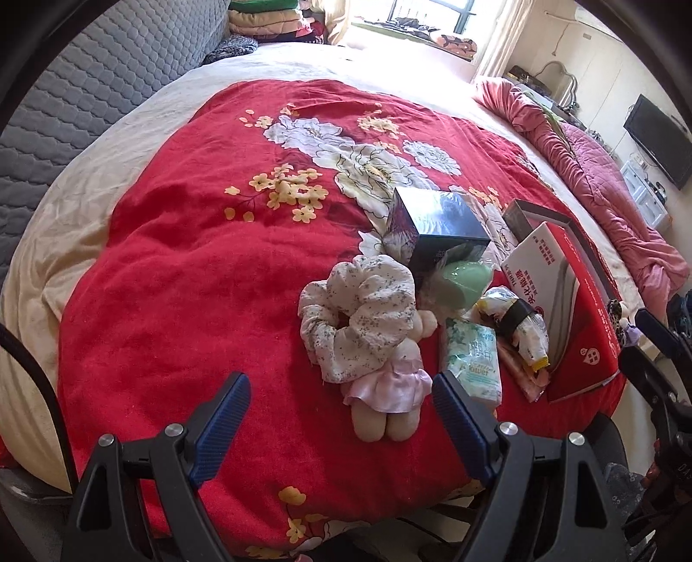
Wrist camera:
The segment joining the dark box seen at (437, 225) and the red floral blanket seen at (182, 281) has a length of 8 inches.
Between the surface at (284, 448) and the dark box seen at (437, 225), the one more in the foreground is the surface at (284, 448).
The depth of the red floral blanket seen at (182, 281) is 7 inches.
